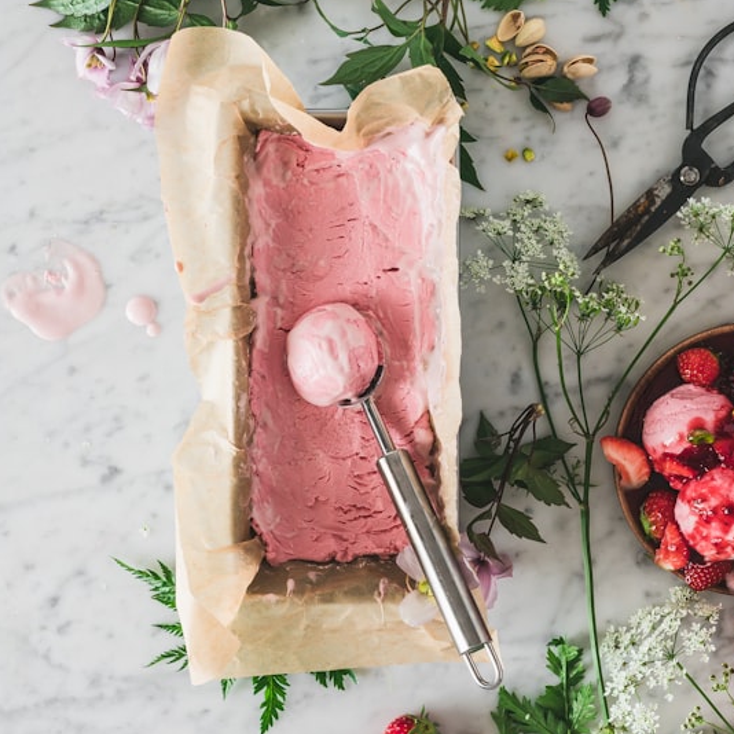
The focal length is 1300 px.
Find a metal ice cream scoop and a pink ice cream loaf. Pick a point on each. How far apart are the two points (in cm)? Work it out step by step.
Metal ice cream scoop: pixel (426, 535), depth ≈ 63.0 cm
Pink ice cream loaf: pixel (366, 272), depth ≈ 69.2 cm
Offset across the image ≈ 13.7 cm
Depth offset = 69.2 - 63.0 = 6.2 cm
Straight-line distance = √(offset across the image² + depth offset²) = √(13.7² + 6.2²) = 15.0 cm
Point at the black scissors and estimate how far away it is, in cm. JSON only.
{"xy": [705, 164], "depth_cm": 71.3}
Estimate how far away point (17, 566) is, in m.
0.737
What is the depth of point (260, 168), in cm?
68.0
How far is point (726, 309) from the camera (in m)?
0.734
